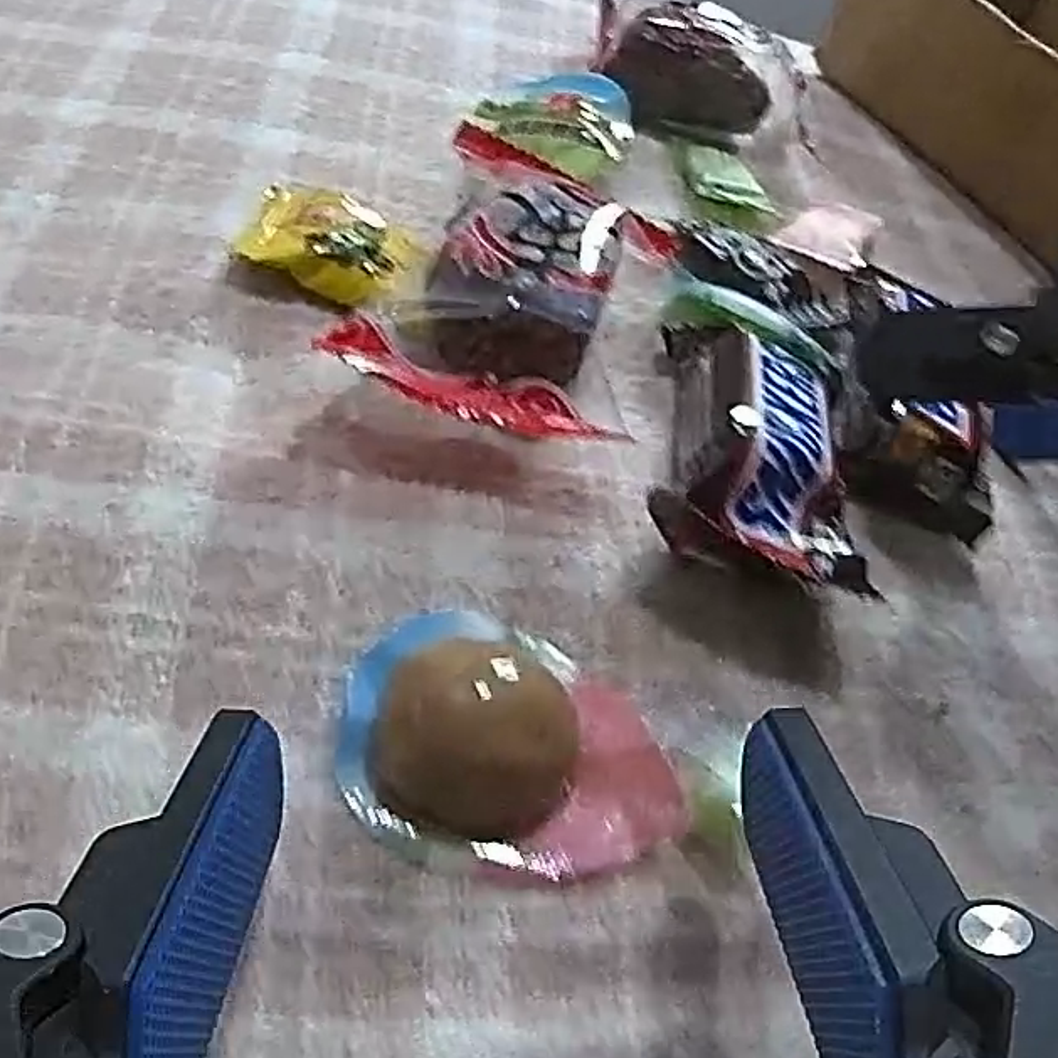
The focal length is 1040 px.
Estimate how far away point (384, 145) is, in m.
0.247
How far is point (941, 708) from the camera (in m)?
0.173
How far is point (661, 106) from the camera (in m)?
0.281
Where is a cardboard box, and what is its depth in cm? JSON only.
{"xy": [996, 63], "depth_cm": 28.8}
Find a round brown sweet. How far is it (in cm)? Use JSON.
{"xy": [471, 730], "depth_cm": 13.3}
